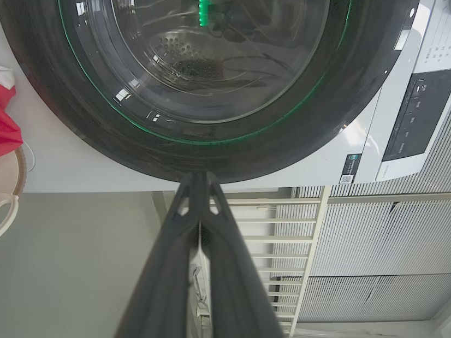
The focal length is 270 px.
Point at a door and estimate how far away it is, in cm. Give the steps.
Pixel: (68, 109)
Edge pixels: (18, 63), (393, 63)
Size in the image = 393 - 18 = 375 px
Actual size ≈ 48.5 cm
Distance = focal length · actual size / size in the image = 270 · 48.5 / 375 = 34.9 cm
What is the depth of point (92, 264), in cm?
90.3
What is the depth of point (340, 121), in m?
0.358
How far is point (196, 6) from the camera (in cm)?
35.7
